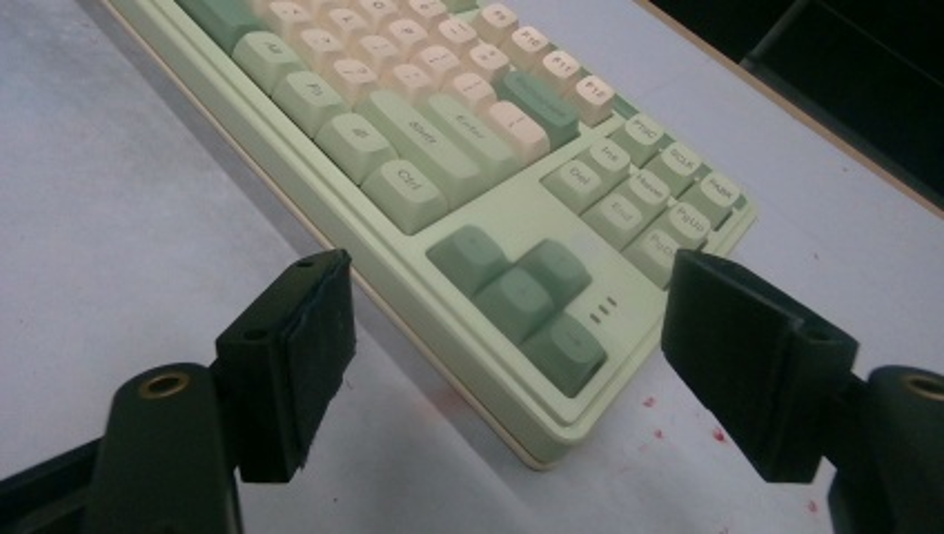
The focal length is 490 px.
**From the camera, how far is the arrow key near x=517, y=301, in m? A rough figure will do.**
0.13 meters

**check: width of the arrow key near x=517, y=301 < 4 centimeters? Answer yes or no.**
Yes

